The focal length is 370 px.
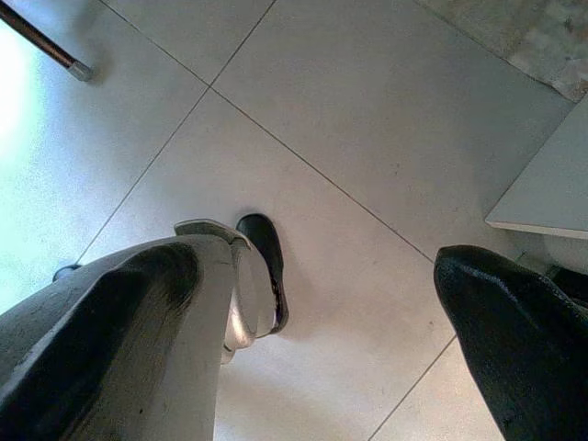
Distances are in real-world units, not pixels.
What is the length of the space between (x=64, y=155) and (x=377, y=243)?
54.4 cm

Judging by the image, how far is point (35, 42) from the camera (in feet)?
1.724

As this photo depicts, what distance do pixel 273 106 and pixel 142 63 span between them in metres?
0.227

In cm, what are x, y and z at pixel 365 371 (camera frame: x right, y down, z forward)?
(12.2, 26.4, 63.1)

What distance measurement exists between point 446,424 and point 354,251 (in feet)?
1.124

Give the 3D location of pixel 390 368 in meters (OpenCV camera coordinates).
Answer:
(0.166, 0.259, 0.630)

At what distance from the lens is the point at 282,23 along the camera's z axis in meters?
0.600

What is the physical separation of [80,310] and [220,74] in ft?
1.979

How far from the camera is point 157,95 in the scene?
2.009 feet

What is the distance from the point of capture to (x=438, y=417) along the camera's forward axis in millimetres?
636

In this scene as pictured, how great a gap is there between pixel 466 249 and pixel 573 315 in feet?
0.096

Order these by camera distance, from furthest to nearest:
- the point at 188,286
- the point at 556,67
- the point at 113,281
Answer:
1. the point at 556,67
2. the point at 188,286
3. the point at 113,281

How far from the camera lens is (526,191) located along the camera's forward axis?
0.563 metres

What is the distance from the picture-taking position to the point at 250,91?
1.995 ft

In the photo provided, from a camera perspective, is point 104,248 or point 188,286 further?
point 104,248

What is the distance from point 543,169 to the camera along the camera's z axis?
1.847 ft

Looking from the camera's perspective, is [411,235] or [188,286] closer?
[188,286]

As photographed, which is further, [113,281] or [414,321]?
[414,321]

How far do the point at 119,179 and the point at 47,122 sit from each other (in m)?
0.154

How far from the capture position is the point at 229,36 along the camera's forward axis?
1.981ft

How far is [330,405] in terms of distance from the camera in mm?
636

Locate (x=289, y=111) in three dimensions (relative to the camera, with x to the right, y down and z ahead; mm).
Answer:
(-6, -172, 608)

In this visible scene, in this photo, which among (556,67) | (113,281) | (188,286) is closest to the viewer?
(113,281)
